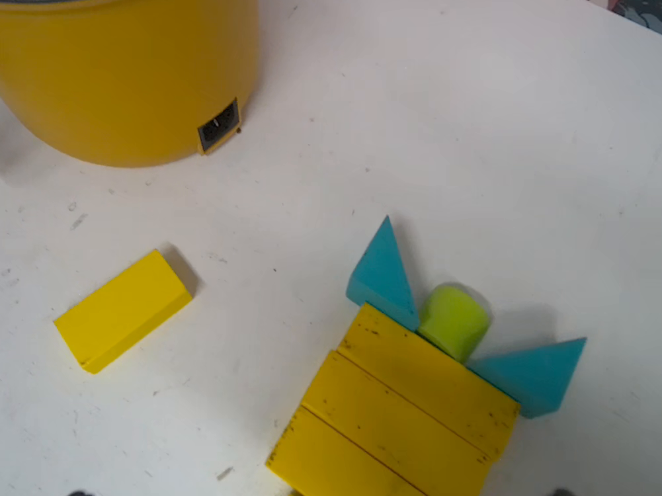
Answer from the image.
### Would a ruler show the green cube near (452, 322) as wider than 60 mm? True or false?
false

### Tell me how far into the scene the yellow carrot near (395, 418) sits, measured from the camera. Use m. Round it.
About 0.21 m.

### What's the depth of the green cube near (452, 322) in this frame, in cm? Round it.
Maybe 23 cm.

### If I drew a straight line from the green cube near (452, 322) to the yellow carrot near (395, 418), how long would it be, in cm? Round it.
That's roughly 6 cm.

